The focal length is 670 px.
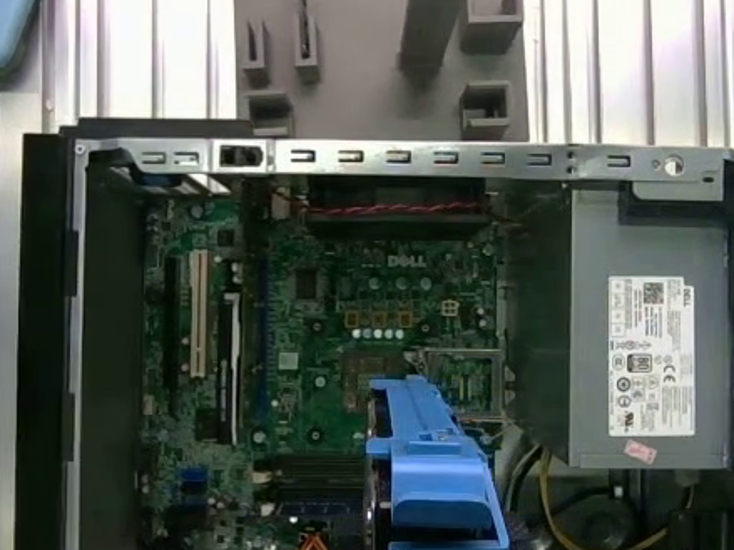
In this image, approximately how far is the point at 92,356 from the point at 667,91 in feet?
1.413

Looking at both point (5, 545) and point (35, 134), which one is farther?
point (5, 545)

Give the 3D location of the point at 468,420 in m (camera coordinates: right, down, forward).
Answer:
(0.068, 0.097, 0.439)

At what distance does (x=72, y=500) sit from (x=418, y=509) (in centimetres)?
24.3

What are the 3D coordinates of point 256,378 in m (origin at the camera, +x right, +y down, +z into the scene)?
(-0.071, 0.067, 0.428)

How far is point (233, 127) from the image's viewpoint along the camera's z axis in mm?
334

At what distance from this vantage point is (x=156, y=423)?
456 millimetres

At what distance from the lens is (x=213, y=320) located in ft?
1.494

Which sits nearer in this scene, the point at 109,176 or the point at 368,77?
the point at 109,176

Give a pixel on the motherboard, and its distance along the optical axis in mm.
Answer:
(353,315), 453 mm

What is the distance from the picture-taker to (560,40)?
19.29 inches

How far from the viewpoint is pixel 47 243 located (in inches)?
11.97

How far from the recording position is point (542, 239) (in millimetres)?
372

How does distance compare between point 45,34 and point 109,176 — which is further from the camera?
point 45,34

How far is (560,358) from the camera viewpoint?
0.334 meters

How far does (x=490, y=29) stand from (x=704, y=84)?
0.173 metres

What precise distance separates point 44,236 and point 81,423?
0.289 ft

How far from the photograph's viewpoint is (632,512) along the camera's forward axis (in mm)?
461
